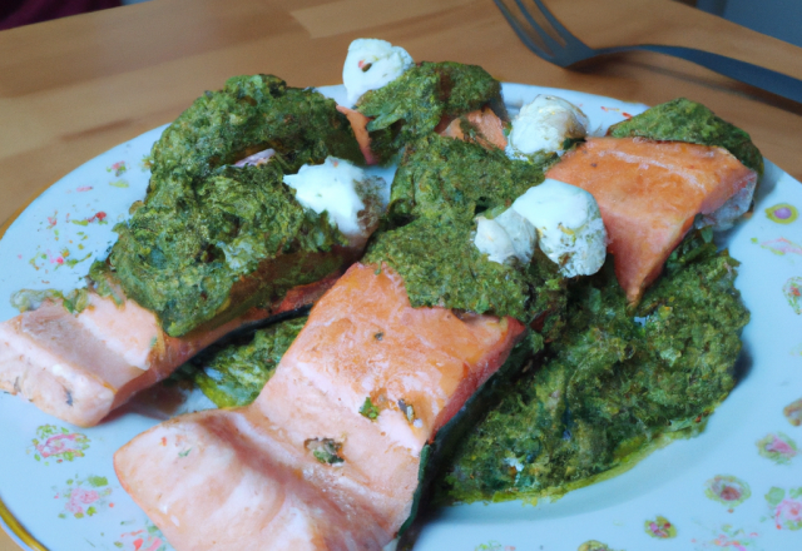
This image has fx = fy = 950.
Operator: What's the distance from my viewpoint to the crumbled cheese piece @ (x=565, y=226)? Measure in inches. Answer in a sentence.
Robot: Judging by eye, the crumbled cheese piece @ (x=565, y=226) is 10.1 inches from the camera.
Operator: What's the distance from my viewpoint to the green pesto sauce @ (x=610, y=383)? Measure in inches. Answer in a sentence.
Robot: Judging by eye, the green pesto sauce @ (x=610, y=383) is 10.4 inches from the camera.
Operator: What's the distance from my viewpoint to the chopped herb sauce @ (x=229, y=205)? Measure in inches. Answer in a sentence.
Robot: Judging by eye, the chopped herb sauce @ (x=229, y=205) is 10.4 inches from the camera.
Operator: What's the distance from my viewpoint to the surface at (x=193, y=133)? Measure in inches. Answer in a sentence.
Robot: Judging by eye, the surface at (x=193, y=133) is 11.1 inches from the camera.
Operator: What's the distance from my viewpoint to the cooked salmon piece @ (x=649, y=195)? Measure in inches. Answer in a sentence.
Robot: Judging by eye, the cooked salmon piece @ (x=649, y=195) is 11.2 inches from the camera.
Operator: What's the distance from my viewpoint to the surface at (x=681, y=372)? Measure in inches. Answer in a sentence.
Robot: Judging by eye, the surface at (x=681, y=372) is 10.5 inches from the camera.
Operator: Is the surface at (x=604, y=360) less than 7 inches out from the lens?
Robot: No.
